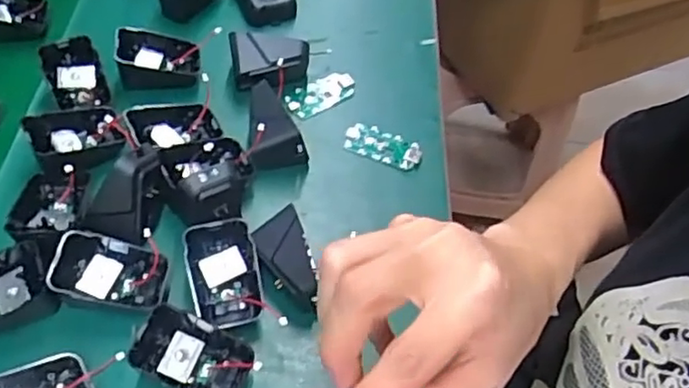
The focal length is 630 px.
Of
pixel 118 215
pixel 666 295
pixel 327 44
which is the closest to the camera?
pixel 666 295

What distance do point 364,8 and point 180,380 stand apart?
407 mm

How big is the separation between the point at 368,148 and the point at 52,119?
24.8 cm

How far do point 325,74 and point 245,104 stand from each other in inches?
3.26

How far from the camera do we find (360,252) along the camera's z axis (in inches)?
9.52

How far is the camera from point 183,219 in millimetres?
464

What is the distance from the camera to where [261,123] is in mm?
485

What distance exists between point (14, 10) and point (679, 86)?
60.14 inches

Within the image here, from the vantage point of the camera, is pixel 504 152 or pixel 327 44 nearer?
pixel 327 44

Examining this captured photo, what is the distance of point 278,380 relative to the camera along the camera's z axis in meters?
0.406

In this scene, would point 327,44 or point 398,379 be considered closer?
point 398,379

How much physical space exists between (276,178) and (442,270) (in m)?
0.284

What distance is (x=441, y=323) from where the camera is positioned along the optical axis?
22.8cm

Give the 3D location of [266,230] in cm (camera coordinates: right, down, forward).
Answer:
(-5.4, 2.5, 43.3)

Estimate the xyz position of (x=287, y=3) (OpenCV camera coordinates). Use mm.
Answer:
(-55, -182, 605)

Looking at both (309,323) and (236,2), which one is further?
(236,2)

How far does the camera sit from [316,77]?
0.582 m

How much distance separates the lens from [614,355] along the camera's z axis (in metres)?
0.289

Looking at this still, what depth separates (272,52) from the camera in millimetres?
533

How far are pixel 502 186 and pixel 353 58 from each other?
1070 mm

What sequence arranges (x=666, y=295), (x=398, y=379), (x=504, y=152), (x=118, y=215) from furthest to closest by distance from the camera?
(x=504, y=152), (x=118, y=215), (x=666, y=295), (x=398, y=379)

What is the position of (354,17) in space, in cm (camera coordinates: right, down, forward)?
(1.0, -17.3, 62.0)

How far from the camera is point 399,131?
1.779 ft
